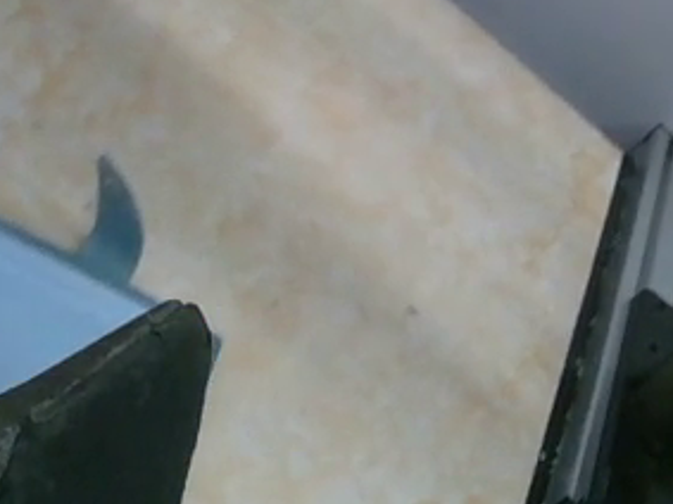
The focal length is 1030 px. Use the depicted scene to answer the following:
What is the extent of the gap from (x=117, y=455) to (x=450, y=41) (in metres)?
0.577

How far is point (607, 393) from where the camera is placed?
52.2 centimetres

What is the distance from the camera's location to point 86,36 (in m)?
0.473

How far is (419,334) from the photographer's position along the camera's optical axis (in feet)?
1.577

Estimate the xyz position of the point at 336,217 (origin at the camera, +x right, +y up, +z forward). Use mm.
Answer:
(2, 17, 495)

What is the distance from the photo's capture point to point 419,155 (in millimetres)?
567

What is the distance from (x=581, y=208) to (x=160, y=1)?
0.283m

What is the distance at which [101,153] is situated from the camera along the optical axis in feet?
1.435

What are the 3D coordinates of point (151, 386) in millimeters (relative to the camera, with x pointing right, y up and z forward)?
(-22, -16, 131)

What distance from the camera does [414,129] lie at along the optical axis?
0.581 meters

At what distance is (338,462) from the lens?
41.0 cm

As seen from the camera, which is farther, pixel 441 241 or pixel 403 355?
pixel 441 241

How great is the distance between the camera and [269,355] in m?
0.423

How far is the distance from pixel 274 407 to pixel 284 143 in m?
0.149

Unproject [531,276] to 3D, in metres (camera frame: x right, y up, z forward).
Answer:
(0.108, -0.014, 0.558)

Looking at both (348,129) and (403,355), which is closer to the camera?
(403,355)

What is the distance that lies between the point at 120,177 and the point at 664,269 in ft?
1.197

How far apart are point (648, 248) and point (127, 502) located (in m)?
0.570

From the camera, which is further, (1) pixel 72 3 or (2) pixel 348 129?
(2) pixel 348 129

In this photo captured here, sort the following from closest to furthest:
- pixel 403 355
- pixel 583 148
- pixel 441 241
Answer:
pixel 403 355, pixel 441 241, pixel 583 148

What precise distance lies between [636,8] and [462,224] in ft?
0.941

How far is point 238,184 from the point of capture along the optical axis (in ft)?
1.549

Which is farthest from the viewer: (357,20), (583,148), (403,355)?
(583,148)
